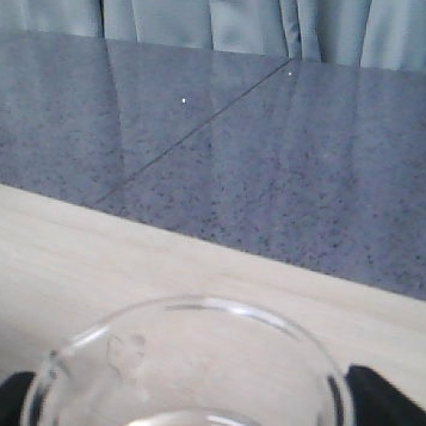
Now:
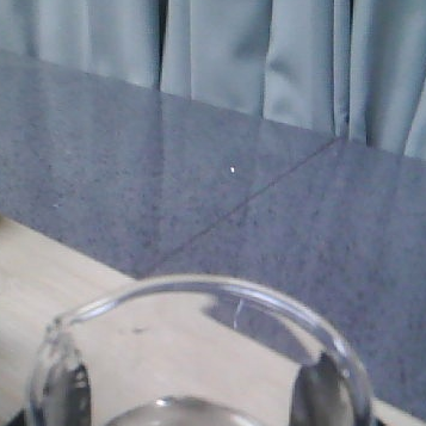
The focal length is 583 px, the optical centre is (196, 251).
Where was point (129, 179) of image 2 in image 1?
[75, 122]
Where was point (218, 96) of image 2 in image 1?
[164, 34]
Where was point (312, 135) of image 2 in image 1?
[264, 59]
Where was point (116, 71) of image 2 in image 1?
[56, 25]
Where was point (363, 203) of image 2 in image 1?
[320, 113]
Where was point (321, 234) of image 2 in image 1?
[279, 146]
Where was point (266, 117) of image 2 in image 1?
[216, 49]
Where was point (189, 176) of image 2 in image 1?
[138, 111]
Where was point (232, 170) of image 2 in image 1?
[183, 100]
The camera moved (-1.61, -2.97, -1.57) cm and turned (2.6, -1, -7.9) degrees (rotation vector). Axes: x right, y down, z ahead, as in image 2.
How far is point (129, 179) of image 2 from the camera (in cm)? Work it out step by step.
In image 1: (75, 122)
Lens distortion: small
Corrected for the turn = (75, 122) rotated by (-2.6, 1, 7.9) degrees = (103, 135)
Parallax in y = 135 - 179 = -44 px
Pixels from centre = 135 - 251 = -116 px
Depth = (focal length × move down - pixels from centre × move ahead) / parallax = (583 × (-2.97) - (-116) × (-1.57)) / (-44) = (-1731.51 - 182.12) / (-44) = -1913.63 / (-44) = 43.5 cm
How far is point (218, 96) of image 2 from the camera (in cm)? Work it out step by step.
In image 1: (164, 34)
Lens distortion: small
Corrected for the turn = (164, 34) rotated by (-2.6, 1, 7.9) degrees = (202, 62)
Parallax in y = 62 - 96 = -34 px
Pixels from centre = 62 - 251 = -189 px
Depth = (focal length × move down - pixels from centre × move ahead) / parallax = (583 × (-2.97) - (-189) × (-1.57)) / (-34) = (-1731.51 - 296.73) / (-34) = -2028.24 / (-34) = 59.7 cm
